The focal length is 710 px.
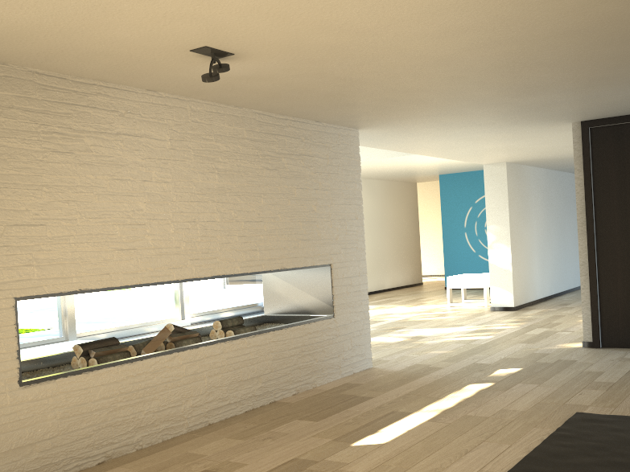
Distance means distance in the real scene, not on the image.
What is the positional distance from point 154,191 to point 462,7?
2015 mm

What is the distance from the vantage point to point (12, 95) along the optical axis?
3387 mm

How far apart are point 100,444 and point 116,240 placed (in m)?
1.04

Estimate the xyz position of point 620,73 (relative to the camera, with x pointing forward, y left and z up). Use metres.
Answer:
(4.20, -1.83, 0.97)

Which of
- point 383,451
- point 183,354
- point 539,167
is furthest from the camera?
point 539,167

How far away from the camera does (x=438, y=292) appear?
13.0 m

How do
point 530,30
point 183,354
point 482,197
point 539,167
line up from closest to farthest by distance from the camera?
point 530,30 → point 183,354 → point 539,167 → point 482,197

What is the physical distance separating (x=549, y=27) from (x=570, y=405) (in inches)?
86.8

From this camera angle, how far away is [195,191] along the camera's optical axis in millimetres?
4286

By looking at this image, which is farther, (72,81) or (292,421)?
(292,421)

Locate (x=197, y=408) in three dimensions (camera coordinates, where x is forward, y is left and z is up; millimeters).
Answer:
(4208, 688, -1016)

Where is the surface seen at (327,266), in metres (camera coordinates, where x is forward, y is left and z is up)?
(5.44, -0.09, -0.23)

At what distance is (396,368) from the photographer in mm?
5688

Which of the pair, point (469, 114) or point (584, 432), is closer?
point (584, 432)

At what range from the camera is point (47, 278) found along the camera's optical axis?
11.4 feet

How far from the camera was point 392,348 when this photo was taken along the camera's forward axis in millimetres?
6735

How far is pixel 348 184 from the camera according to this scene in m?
5.67

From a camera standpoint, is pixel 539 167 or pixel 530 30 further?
pixel 539 167

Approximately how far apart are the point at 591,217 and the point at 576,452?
10.5ft

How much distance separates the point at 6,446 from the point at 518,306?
7.29m

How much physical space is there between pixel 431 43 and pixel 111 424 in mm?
2483

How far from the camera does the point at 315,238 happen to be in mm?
5258

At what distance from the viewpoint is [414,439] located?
3.66 metres
